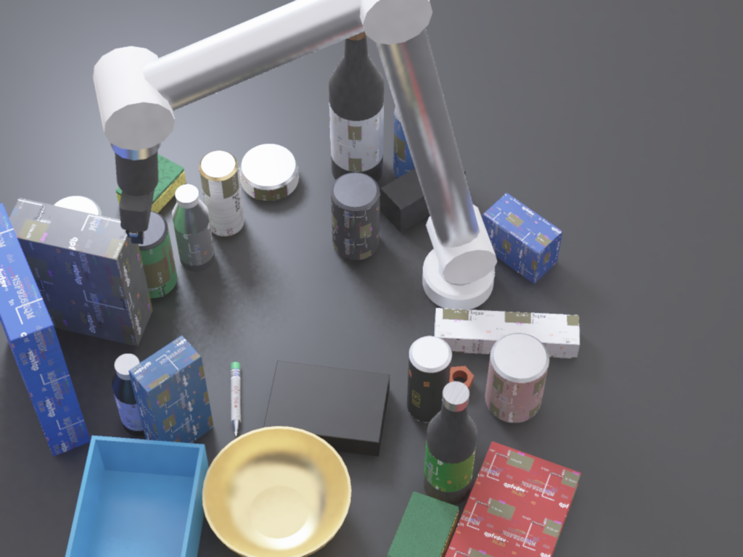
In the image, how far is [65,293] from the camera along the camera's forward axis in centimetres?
192.9

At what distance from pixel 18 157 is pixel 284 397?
0.594m

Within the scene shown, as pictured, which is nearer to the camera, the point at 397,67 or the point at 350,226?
the point at 397,67

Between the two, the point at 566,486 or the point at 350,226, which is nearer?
the point at 566,486

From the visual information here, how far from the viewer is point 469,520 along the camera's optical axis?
1.816 m

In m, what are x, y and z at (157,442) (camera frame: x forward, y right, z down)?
(1.817, -0.263, 0.202)

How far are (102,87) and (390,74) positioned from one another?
317mm

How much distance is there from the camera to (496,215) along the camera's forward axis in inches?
79.99

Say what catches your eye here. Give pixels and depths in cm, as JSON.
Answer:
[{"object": "box", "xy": [173, 394], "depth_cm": 179.5}]

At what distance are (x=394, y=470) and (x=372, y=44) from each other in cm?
74.4

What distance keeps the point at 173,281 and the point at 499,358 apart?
0.478 meters

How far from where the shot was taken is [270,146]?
2151 millimetres

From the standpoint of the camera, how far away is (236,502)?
185.3 cm

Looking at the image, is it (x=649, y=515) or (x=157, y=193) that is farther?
(x=157, y=193)

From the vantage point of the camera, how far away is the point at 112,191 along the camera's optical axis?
2147 mm

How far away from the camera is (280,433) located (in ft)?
6.110

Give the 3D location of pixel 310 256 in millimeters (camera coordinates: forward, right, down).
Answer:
(2082, -86, -31)

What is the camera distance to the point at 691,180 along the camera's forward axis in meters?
2.161
